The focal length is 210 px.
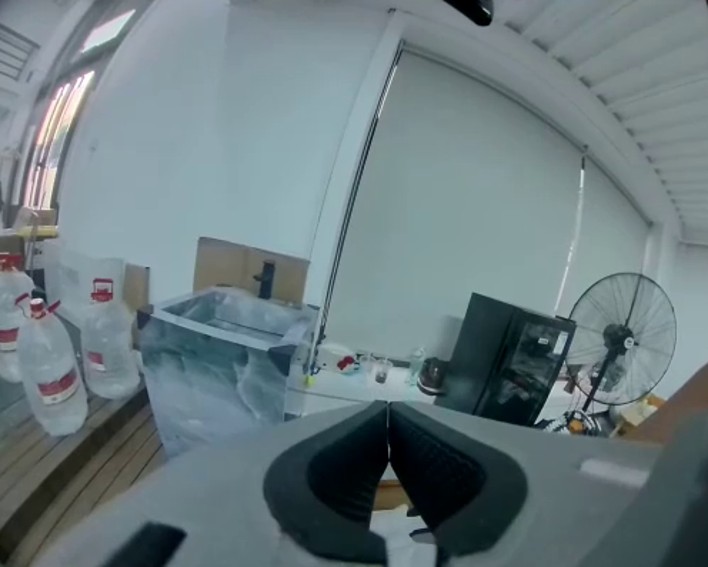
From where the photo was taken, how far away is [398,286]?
1270mm

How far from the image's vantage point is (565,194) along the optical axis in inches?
46.28

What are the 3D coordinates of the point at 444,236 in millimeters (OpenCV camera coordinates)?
(547, -295, 1230)

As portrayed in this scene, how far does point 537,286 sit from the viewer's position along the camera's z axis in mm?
1271

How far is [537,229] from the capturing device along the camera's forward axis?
3.990 feet

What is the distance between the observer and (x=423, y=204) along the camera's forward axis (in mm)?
1207

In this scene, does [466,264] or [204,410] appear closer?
[204,410]

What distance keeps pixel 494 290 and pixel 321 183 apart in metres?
1.256

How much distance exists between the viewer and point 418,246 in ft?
4.062

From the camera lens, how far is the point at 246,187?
0.995 meters

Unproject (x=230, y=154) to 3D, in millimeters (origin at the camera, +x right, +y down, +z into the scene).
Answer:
(-646, -655, 971)

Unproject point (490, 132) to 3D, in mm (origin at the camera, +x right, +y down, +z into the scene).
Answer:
(892, -1065, 1132)

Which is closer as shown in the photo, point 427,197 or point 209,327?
point 209,327

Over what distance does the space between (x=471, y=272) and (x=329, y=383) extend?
111.1 centimetres

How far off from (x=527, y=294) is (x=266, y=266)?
1.693 meters

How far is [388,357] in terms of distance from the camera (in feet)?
4.378

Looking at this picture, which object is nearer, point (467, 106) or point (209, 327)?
point (209, 327)

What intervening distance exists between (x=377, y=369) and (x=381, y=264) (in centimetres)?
62.9

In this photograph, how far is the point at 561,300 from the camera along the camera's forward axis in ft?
4.209

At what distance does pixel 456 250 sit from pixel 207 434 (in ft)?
4.904

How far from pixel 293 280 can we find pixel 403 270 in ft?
2.060
